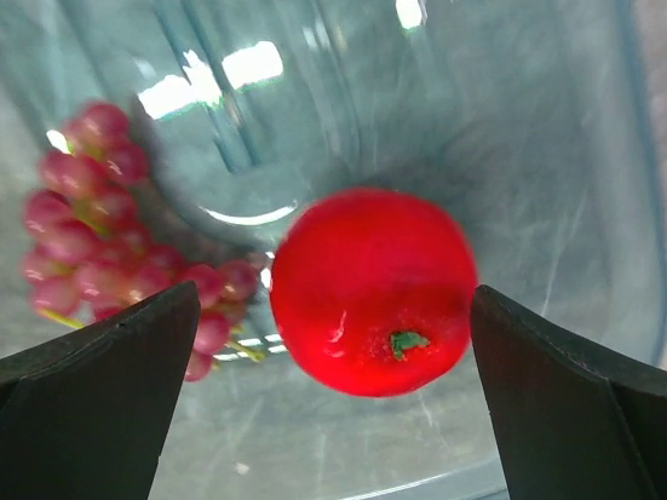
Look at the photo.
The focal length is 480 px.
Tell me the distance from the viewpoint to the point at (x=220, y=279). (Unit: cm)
20.7 centimetres
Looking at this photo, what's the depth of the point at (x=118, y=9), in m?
0.195 metres
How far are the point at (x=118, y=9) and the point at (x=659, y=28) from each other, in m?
0.213 metres
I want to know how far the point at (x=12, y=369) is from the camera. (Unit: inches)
3.3 inches
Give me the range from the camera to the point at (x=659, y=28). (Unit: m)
0.171 metres
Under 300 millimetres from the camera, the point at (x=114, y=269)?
Yes
